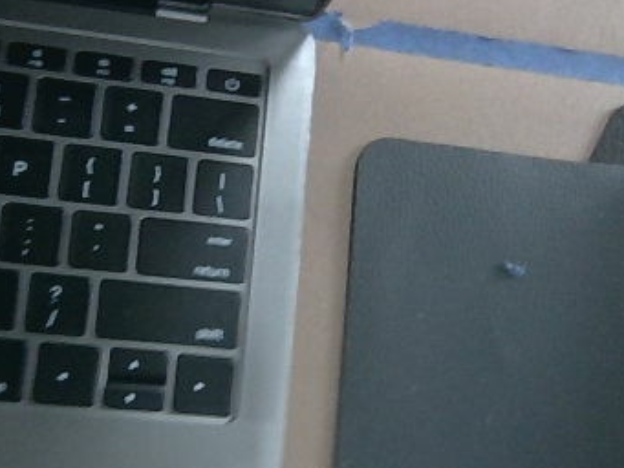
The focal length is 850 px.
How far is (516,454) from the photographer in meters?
0.262

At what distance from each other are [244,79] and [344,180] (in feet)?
0.144

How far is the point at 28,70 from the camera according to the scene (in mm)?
242

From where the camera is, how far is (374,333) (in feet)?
0.849

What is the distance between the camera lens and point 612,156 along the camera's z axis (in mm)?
288

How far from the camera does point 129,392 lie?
233mm

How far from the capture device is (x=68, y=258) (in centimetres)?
23.5

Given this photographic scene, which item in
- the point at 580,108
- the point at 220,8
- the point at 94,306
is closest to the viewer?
the point at 94,306

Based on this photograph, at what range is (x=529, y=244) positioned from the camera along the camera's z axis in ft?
0.903

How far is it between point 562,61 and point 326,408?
5.52 inches

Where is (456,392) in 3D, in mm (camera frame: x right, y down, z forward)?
(44, 48, 261)

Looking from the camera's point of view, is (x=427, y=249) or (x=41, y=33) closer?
(x=41, y=33)

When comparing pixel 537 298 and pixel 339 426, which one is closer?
pixel 339 426

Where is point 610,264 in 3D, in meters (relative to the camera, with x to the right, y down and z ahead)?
(0.095, 0.010, 0.279)

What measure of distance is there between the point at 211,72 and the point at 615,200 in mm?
137

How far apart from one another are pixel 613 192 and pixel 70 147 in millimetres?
173

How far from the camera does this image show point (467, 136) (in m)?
0.279

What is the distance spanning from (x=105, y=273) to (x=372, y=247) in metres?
0.082

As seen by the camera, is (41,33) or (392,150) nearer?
(41,33)

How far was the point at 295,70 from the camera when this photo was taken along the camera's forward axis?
260mm

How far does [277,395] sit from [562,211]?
0.365 feet

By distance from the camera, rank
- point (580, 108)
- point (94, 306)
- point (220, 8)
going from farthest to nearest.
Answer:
1. point (580, 108)
2. point (220, 8)
3. point (94, 306)

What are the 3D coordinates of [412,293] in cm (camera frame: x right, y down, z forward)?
(3.1, 1.8, 26.4)
